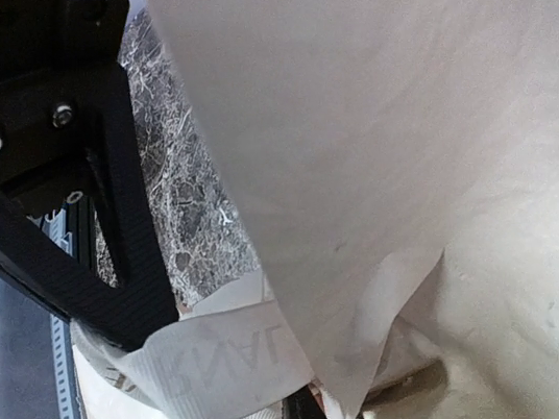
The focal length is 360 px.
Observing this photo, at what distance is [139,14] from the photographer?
20.63 inches

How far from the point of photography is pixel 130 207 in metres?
0.083

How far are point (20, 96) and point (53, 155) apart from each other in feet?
0.070

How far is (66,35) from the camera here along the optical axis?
0.075 metres

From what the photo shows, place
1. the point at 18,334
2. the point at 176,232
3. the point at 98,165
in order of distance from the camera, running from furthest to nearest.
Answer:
the point at 18,334 → the point at 176,232 → the point at 98,165

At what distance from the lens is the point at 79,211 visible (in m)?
0.408

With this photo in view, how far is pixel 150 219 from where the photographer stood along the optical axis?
0.085m

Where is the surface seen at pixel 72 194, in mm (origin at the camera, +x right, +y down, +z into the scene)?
(-68, -5, 104)

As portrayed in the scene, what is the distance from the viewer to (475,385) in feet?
0.297

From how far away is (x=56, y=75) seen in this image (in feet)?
0.263

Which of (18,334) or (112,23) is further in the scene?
(18,334)

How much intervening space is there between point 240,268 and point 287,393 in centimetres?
16.0

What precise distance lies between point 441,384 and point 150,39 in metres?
0.521

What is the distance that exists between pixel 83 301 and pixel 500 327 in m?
0.108

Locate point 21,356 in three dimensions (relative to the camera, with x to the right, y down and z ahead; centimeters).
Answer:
(-39.3, 22.9, 41.6)

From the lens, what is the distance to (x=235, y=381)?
7.2cm

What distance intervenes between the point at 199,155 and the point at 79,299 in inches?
9.42

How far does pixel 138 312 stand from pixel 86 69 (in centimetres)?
6.9

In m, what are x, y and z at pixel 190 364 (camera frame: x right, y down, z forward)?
(-0.018, 0.033, 0.069)

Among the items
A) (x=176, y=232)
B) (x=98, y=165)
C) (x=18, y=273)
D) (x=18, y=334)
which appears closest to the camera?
(x=18, y=273)

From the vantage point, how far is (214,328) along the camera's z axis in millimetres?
74

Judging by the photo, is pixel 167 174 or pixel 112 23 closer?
pixel 112 23

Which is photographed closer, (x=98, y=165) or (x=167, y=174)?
(x=98, y=165)
